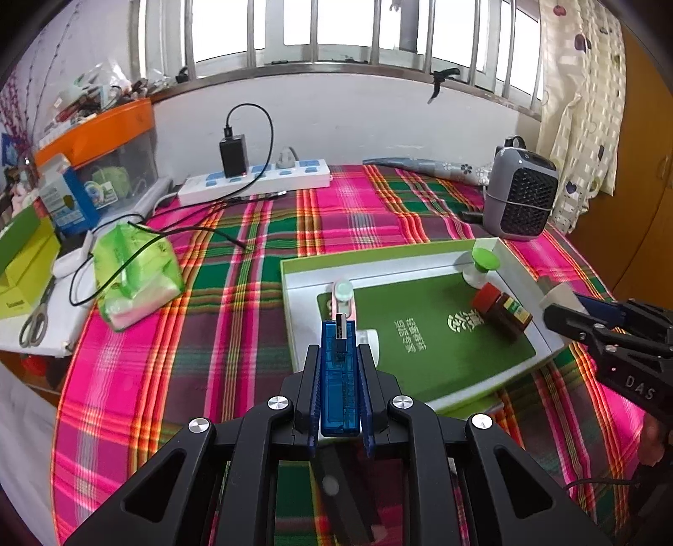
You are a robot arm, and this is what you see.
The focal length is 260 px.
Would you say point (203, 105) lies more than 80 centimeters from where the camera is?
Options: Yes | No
No

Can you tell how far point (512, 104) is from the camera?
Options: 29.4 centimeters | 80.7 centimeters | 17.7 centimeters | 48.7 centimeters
48.7 centimeters

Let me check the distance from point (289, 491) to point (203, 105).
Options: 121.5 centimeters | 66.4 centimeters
66.4 centimeters

